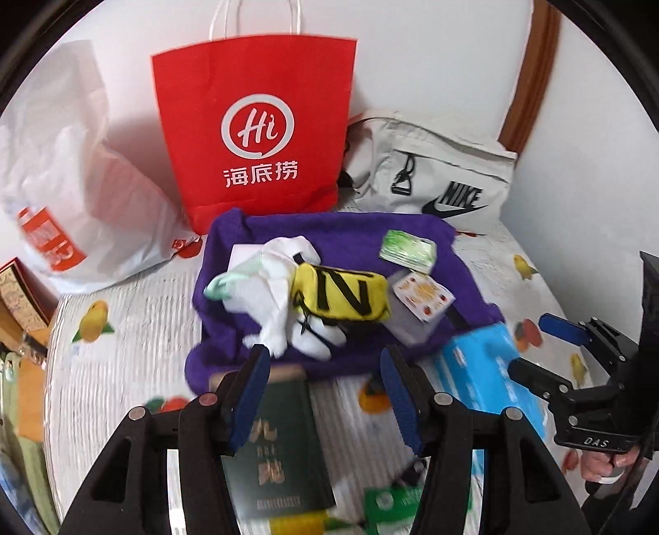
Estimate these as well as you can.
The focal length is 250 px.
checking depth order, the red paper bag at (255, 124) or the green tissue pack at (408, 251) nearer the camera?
red paper bag

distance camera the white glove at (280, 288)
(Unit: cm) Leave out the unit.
24.0

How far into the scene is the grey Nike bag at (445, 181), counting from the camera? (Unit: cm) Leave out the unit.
33.2

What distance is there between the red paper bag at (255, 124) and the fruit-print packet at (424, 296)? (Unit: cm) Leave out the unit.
29.2

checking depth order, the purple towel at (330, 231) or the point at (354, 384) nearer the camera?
point at (354, 384)

